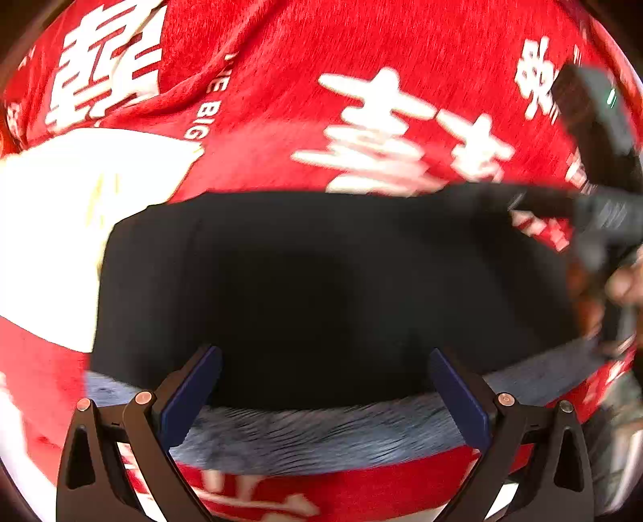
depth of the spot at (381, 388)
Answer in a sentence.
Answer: The estimated depth of the spot at (381, 388) from the camera is 12.3 cm.
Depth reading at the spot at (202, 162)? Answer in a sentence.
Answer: The z-distance from the camera to the spot at (202, 162) is 26.1 cm.
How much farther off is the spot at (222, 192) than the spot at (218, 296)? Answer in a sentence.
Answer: The depth of the spot at (222, 192) exceeds that of the spot at (218, 296) by 3.6 cm.
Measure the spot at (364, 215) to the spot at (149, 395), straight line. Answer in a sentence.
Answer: A string stretched from the spot at (364, 215) to the spot at (149, 395) would measure 16.7 cm.
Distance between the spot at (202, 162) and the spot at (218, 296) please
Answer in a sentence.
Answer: The spot at (202, 162) and the spot at (218, 296) are 21.9 cm apart.
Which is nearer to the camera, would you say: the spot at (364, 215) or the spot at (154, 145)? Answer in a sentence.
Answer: In this photo, of the spot at (364, 215) and the spot at (154, 145), the one closer to the camera is the spot at (364, 215).
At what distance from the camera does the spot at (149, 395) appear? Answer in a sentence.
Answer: The estimated depth of the spot at (149, 395) from the camera is 6.8 cm.
